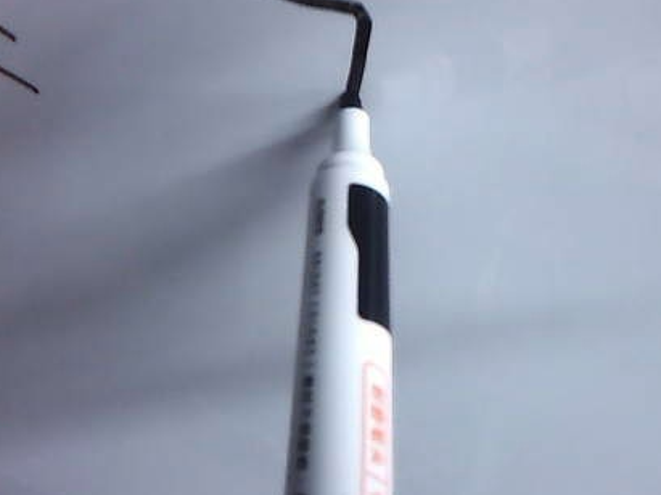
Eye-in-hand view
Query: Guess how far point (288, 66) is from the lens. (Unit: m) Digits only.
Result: 0.159
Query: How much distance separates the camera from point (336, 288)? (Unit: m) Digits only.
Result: 0.120
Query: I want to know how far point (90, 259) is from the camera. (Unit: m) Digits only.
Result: 0.222
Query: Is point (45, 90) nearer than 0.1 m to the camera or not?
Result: No
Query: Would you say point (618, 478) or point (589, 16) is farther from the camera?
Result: point (618, 478)
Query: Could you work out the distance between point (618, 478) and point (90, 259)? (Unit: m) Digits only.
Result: 0.165
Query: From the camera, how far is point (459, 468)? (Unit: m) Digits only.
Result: 0.226
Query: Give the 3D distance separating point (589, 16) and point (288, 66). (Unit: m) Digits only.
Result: 0.063
